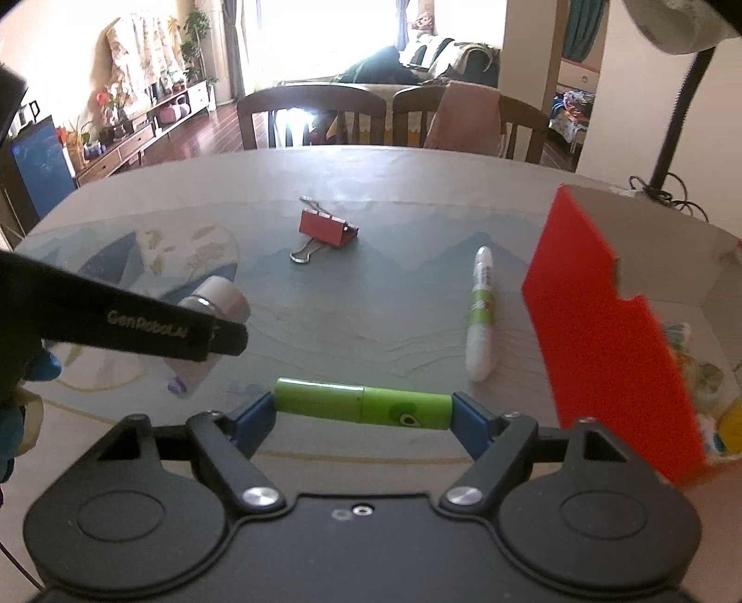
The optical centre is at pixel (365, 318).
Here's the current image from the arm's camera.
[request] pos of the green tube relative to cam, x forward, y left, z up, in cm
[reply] (12.5, 1.4, -3.1)
